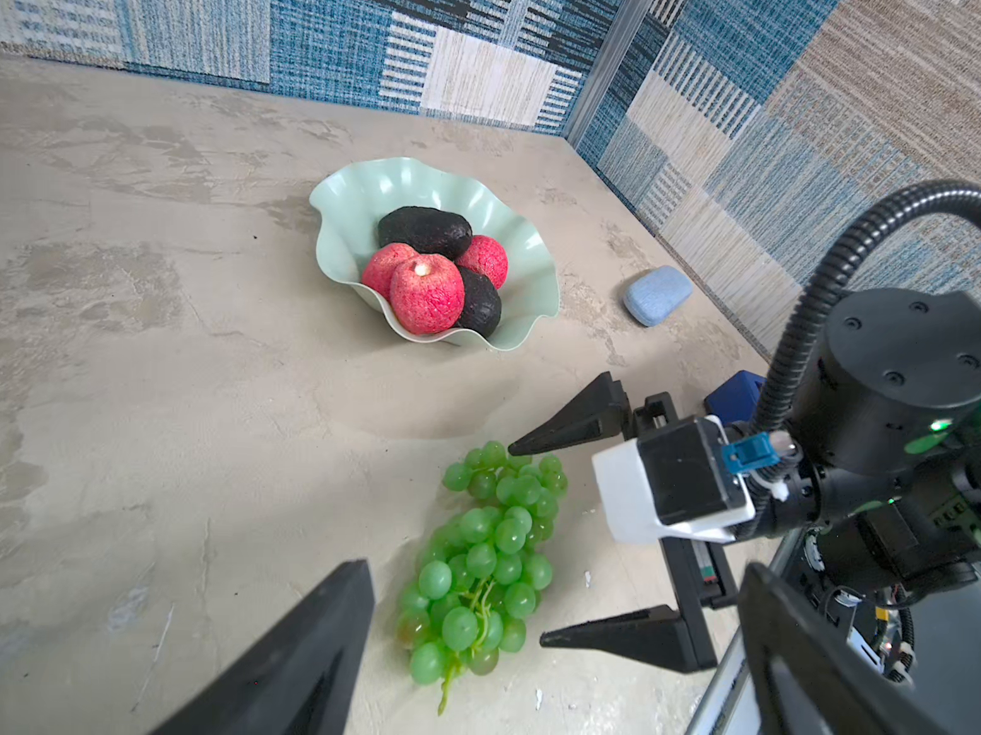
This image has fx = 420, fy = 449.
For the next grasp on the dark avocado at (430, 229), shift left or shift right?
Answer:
left
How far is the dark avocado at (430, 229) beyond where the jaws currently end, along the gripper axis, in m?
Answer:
0.329 metres
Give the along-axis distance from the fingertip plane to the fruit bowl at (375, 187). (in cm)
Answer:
36.7 centimetres
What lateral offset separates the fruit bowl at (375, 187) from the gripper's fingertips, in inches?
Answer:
left by 6.4 inches
